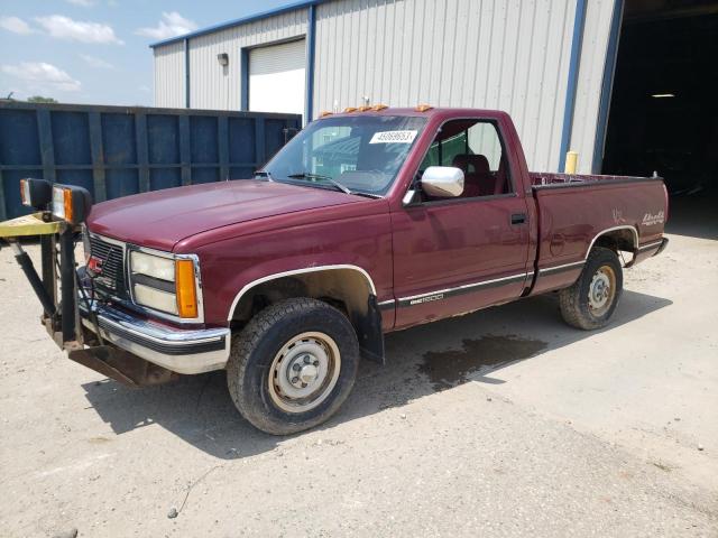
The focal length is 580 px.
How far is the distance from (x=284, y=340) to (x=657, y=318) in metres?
4.60

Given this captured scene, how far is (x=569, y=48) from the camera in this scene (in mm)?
9391

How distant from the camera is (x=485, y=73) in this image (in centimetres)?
1056

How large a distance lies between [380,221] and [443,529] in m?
1.78

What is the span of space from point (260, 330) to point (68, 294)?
3.54 ft

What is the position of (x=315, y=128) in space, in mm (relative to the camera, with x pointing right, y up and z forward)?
(-360, 1173, 4824)

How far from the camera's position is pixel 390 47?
1226 centimetres

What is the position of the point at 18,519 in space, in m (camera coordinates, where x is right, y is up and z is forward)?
(-1.58, -1.16, 2.69)

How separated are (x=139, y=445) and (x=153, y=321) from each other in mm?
784

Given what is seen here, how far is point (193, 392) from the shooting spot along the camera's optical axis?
4.05 m

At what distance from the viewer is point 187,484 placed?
3002mm

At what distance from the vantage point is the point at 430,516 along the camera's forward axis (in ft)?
9.16

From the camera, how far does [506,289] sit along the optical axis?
4555 millimetres

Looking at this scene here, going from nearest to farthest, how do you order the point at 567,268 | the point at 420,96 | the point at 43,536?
the point at 43,536 → the point at 567,268 → the point at 420,96

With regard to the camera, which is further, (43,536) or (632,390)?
(632,390)

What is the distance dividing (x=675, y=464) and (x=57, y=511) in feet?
10.9

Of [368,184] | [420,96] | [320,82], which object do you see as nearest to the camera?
[368,184]

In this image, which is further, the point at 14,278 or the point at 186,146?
the point at 186,146

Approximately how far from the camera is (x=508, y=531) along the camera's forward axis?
270 cm

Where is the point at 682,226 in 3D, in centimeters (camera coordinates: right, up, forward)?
(713, 93, 1276)

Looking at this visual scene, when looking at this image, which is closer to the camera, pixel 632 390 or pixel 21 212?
pixel 632 390

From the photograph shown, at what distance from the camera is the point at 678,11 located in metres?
13.3

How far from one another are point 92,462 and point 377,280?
1.92 metres
